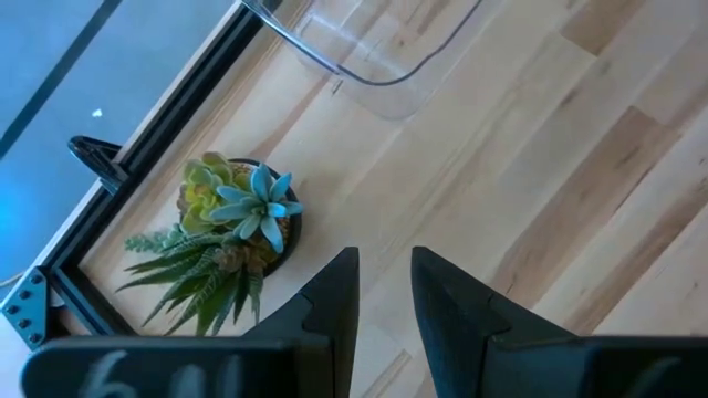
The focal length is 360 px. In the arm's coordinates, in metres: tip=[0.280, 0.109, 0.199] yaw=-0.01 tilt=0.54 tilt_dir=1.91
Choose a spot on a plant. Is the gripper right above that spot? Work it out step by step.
Plant: at (227, 237)
Where the gripper would land: (417, 260)
Error right in the image ≈ -0.121 m
Error up in the image ≈ 0.017 m
Image right, in the arm's axes = (cos(yaw), sin(yaw)) = (cos(-0.01), sin(-0.01)) = (1.000, -0.010)
Image up, in the arm's axes = (-sin(yaw), cos(yaw)) = (0.010, 1.000)
Move = error right × image right + error up × image up = -0.121 × (1.000, -0.010) + 0.017 × (0.010, 1.000) = (-0.121, 0.018) m
Goal = tip + move = (0.280, 0.109) + (-0.121, 0.018) = (0.159, 0.127) m
Distance to move = √((-0.121)² + 0.018²) = 0.122 m
Lined up (within 0.02 m)? 0.122 ≥ 0.02, so no
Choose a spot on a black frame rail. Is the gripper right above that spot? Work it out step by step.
Black frame rail: at (167, 137)
Where the gripper would land: (417, 260)
Error right in the image ≈ -0.249 m
Error up in the image ≈ 0.127 m
Image right, in the arm's axes = (cos(yaw), sin(yaw)) = (cos(-0.01), sin(-0.01)) = (1.000, -0.010)
Image up, in the arm's axes = (-sin(yaw), cos(yaw)) = (0.010, 1.000)
Move = error right × image right + error up × image up = -0.249 × (1.000, -0.010) + 0.127 × (0.010, 1.000) = (-0.248, 0.129) m
Goal = tip + move = (0.280, 0.109) + (-0.248, 0.129) = (0.032, 0.238) m
Distance to move = √((-0.248)² + 0.129²) = 0.280 m
Lined up (within 0.02 m)? 0.280 ≥ 0.02, so no
